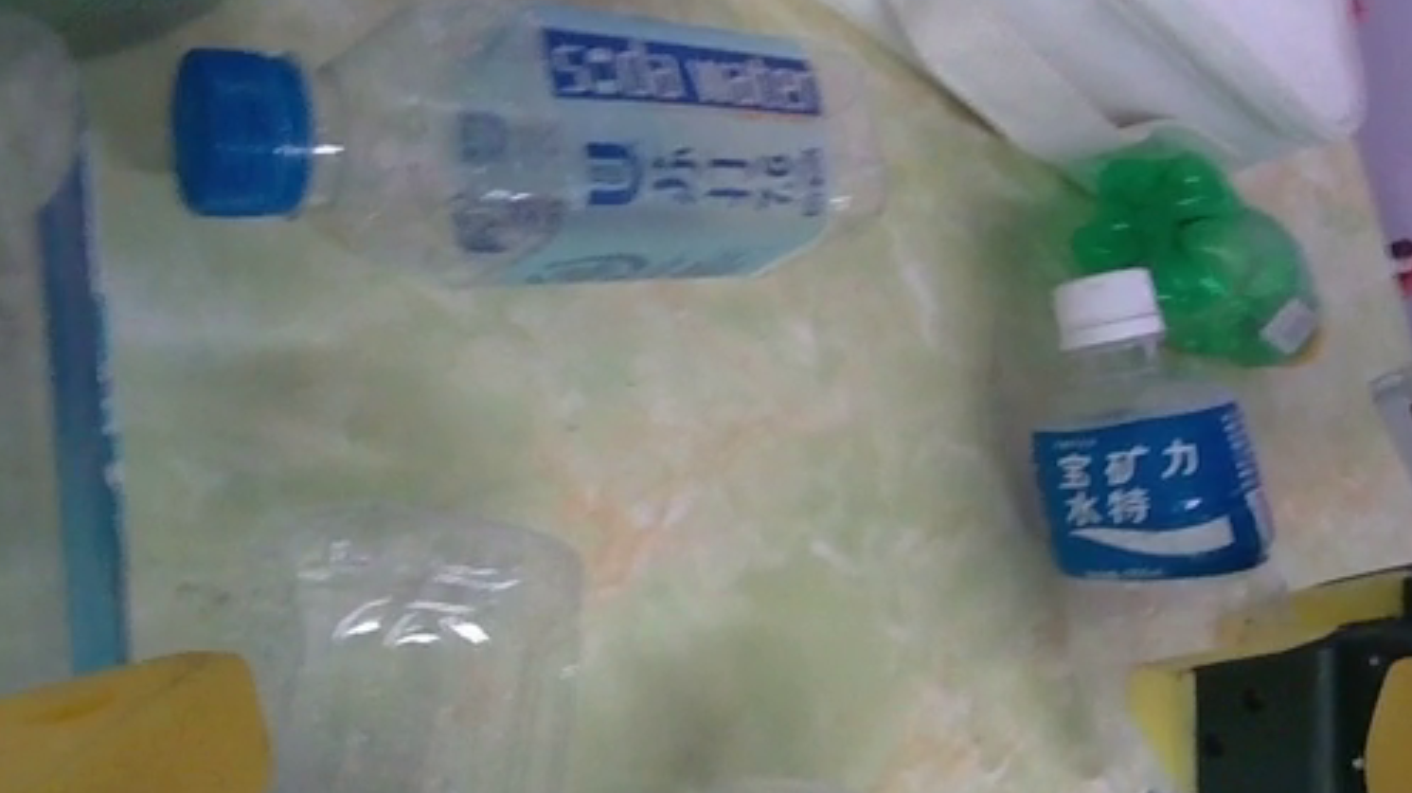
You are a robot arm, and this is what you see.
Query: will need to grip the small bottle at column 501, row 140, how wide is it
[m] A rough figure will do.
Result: 0.06
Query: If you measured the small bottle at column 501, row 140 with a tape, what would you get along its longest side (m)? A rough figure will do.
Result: 0.16
